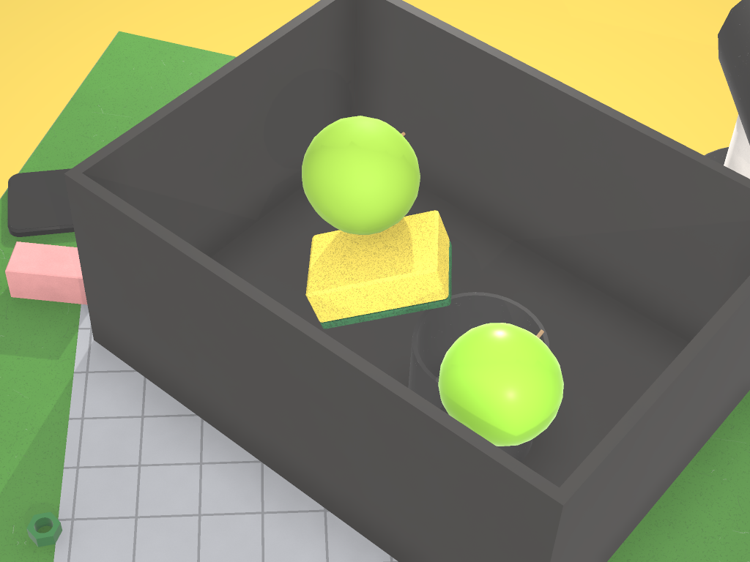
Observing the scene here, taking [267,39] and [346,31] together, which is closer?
[267,39]

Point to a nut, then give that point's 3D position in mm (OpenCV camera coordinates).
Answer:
(41, 522), at (-223, 162, 942)

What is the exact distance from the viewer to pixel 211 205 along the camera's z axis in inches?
42.47

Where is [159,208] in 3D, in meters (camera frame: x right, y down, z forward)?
(-0.157, -0.052, 1.026)

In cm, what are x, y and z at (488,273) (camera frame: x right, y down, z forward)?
(8.9, -0.6, 111.3)

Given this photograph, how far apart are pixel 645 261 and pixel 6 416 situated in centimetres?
48.0

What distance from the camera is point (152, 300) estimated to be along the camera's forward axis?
3.130 ft

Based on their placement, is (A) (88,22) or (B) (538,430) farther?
(A) (88,22)

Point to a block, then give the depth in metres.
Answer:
[45,273], 1.060 metres

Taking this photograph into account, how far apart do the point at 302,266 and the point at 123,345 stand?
6.40 inches

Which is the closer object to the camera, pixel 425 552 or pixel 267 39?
pixel 425 552

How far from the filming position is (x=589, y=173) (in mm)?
1037

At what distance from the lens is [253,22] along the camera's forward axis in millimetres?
2380

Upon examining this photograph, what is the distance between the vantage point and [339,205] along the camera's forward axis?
0.93 meters

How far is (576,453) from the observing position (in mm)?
997

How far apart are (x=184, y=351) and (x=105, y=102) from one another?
14.27 inches

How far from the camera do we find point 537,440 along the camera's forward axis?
1003 mm

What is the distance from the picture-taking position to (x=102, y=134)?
1216 mm

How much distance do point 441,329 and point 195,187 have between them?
0.712 ft
